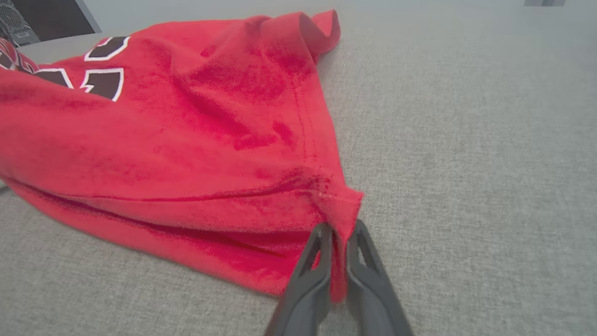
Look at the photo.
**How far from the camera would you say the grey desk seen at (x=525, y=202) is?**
That's 4.4 in.

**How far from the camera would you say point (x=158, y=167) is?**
That's 5.8 in.

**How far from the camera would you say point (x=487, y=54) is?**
That's 8.0 in.

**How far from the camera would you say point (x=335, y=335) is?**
That's 3.8 in.

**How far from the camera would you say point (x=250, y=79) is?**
That's 7.3 in.

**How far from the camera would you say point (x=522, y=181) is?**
That's 4.7 in.

